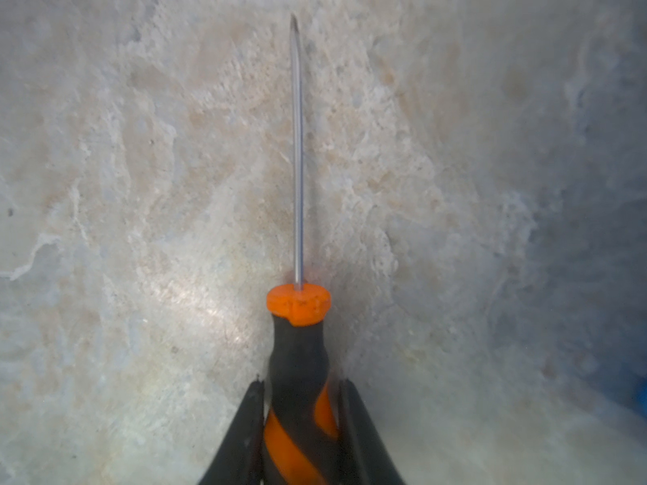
How far into the scene is pixel (114,393), counting from the camera?
Estimated at 4.0 in.
Find the depth of pixel (203,414).
Maybe 4.0 in.
Could you estimate how far pixel (254,83) is from the camera?
That's 3.3 in.
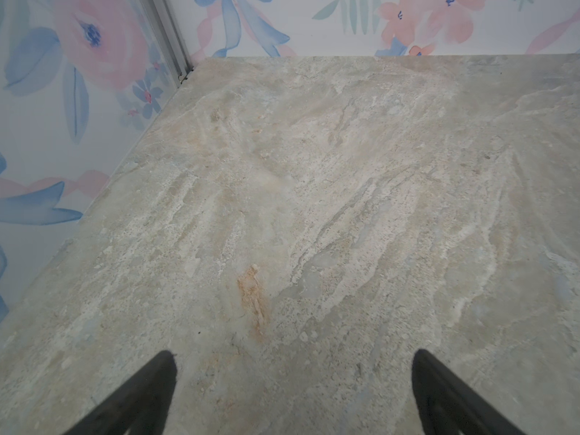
How far into the scene is pixel (442,227), counting from the camera?
Estimated at 8.3 in.
Find the depth of pixel (398,349).
Maybe 6.4 in.
Could you estimate how far pixel (454,93) is from the camera?
That's 12.6 in.
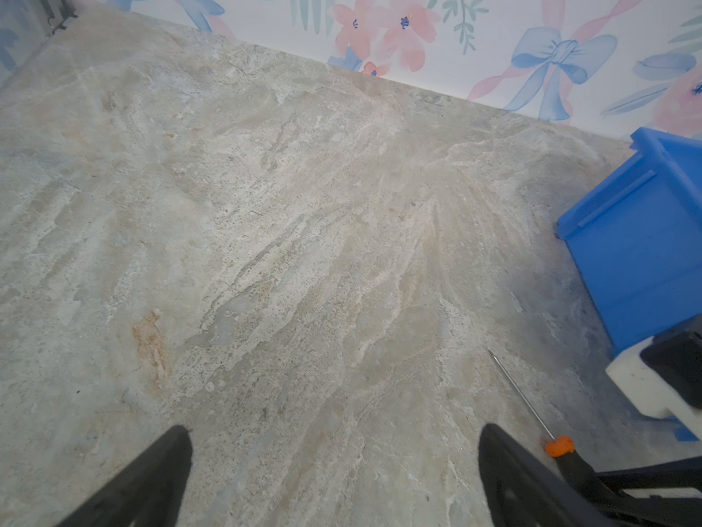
How far into the scene is pixel (386,31), counting from the camera?
Estimated at 16.7 in.
Find the depth of pixel (252,321).
Maybe 8.9 in.
Could you estimate how far pixel (205,429) is from the camera?
That's 7.3 in.
